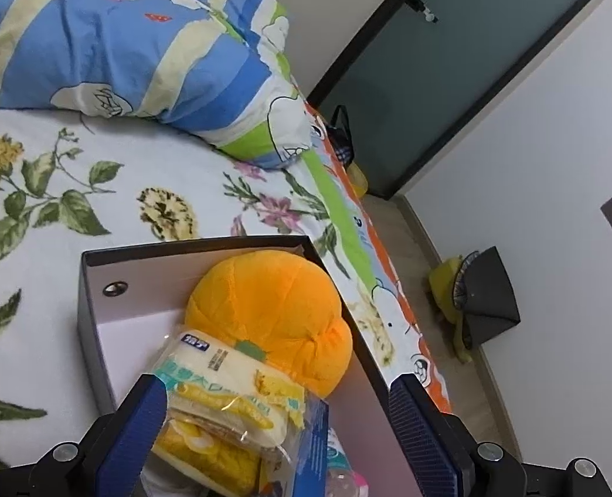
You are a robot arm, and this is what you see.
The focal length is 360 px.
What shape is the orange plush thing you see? It is rounded and puffy, a bit like a pumpkin.
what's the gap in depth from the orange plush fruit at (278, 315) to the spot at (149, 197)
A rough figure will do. The spot at (149, 197) sits 141 mm further back.
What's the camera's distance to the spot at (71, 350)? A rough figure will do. Somewhere near 253 mm.
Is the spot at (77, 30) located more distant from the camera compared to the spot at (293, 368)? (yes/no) Yes.
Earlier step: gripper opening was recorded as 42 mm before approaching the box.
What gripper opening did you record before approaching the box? I recorded a gripper opening of 42 mm.
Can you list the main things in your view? Bed, patterned bedding, open box, orange plush, plastic packages, door
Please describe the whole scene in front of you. I'm looking down at a bed with a floral sheet and a colorful striped pillow or bundle of bedding. An open box on the bed holds an orange plush and some packaged goods. Beyond the bed are a wood-look floor, a pale wall and a dark-framed door.
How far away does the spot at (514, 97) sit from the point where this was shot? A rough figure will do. Roughly 1538 mm from the viewpoint.
